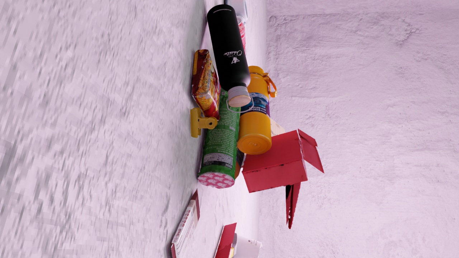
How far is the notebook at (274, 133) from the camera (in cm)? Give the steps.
Edge pixels: (240, 165), (284, 129)
Real size across the line of sight ≈ 20.3 cm
Size in pixels = √((284 − 240)² + (165 − 129)²) = 57 px
Focal length ≈ 330 px
Depth = focal length × real size ÷ size in pixels = 330 × 20.3 ÷ 57 = 117.5 cm
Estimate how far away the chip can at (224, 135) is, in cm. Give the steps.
Edge pixels: (226, 90), (208, 186)
Real size across the line of sight ≈ 20.6 cm
Size in pixels = √((226 − 208)² + (186 − 90)²) = 98 px
Depth = focal length × real size ÷ size in pixels = 330 × 20.6 ÷ 98 = 69.4 cm
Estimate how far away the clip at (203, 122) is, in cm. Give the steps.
Edge pixels: (196, 107), (196, 137)
Real size across the line of sight ≈ 5.4 cm
Size in pixels = 137 − 107 = 30 px
Depth = focal length × real size ÷ size in pixels = 330 × 5.4 ÷ 30 = 59.4 cm
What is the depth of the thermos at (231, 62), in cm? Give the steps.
Edge pixels: (219, 4), (240, 107)
Real size across the line of sight ≈ 20.7 cm
Size in pixels = √((240 − 219)² + (107 − 4)²) = 105 px
Depth = focal length × real size ÷ size in pixels = 330 × 20.7 ÷ 105 = 65.1 cm
